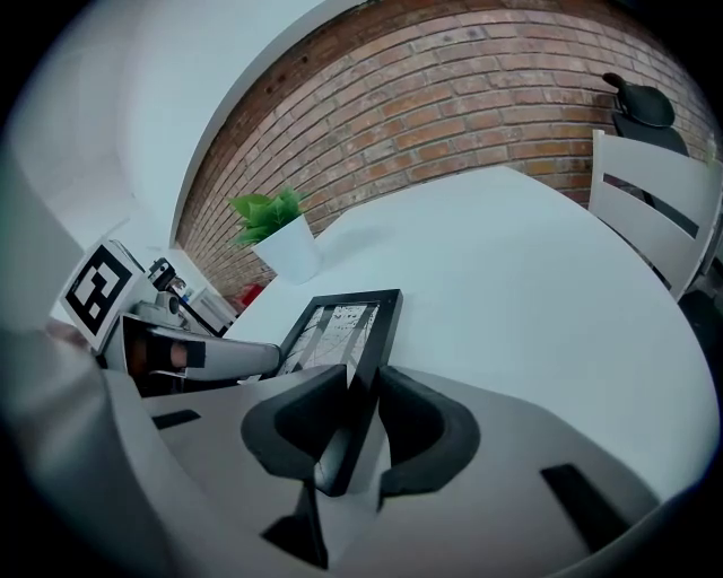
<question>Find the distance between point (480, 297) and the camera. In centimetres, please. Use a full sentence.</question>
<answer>The depth of point (480, 297) is 12.3 centimetres.</answer>
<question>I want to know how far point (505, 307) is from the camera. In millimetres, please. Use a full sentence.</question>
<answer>Relative to the camera, point (505, 307) sits at a depth of 105 millimetres.</answer>
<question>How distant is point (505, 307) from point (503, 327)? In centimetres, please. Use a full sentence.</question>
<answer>The direct distance between point (503, 327) and point (505, 307) works out to 1.8 centimetres.</answer>
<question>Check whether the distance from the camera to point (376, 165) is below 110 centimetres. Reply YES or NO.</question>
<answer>YES.</answer>
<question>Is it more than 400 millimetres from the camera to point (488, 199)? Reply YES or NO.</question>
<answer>NO.</answer>
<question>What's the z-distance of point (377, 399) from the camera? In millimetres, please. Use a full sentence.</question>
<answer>Point (377, 399) appears at a camera distance of 104 millimetres.</answer>
